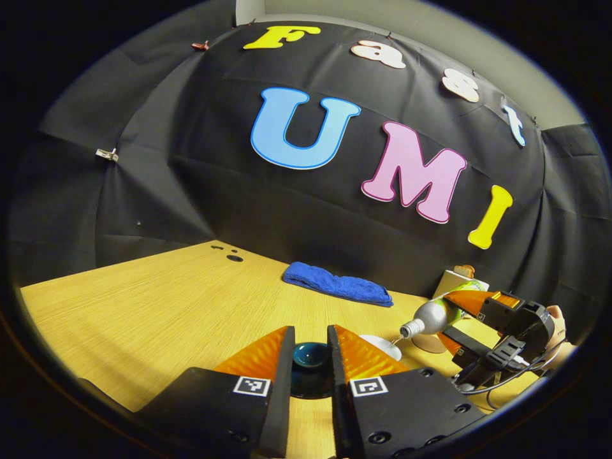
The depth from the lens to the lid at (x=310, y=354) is 11 centimetres.
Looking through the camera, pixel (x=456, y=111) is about 56 centimetres away.
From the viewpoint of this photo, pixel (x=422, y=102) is 58 centimetres away.
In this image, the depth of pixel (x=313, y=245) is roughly 74 centimetres.
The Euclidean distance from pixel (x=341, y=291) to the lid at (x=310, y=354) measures 49 centimetres.
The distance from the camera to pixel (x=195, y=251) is 57 centimetres.
